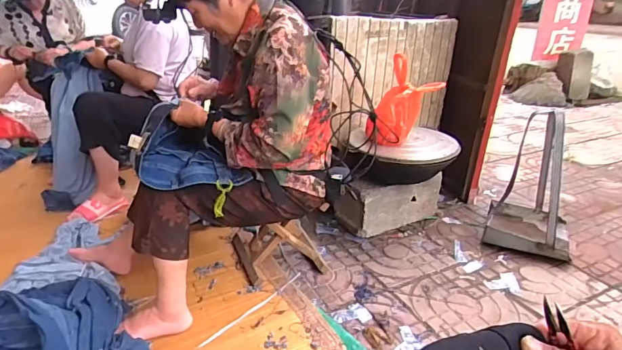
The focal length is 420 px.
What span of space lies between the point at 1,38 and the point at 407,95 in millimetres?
2216

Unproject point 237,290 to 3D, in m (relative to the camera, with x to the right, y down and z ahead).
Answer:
(-0.221, 0.347, 1.272)

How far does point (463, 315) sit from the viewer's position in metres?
1.188

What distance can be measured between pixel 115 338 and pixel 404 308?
0.762m

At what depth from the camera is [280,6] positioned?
1017 mm

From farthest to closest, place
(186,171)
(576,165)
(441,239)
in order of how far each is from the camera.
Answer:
(576,165), (441,239), (186,171)

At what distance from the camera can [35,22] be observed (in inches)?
88.73

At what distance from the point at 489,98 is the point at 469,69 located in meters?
0.146

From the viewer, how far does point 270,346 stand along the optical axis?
1.070m

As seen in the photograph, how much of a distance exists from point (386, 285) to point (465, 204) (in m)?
0.686

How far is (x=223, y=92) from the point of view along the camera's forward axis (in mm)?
1214

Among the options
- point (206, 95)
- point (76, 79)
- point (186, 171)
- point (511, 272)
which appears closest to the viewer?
point (186, 171)

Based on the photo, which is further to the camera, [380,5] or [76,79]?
[380,5]

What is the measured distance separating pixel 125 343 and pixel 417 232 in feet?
3.431

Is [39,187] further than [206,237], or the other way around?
[39,187]

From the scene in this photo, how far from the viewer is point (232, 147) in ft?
3.294

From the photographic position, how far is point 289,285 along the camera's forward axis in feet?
4.247

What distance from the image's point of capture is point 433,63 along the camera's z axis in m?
1.704

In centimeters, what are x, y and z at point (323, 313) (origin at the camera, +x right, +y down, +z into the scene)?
(3.5, 38.8, 119.3)

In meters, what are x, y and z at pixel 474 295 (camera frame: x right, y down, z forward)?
(0.496, 0.365, 1.286)

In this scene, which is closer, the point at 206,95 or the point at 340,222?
the point at 206,95

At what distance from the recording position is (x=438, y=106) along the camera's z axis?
1797mm

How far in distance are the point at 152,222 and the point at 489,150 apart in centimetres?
194.9
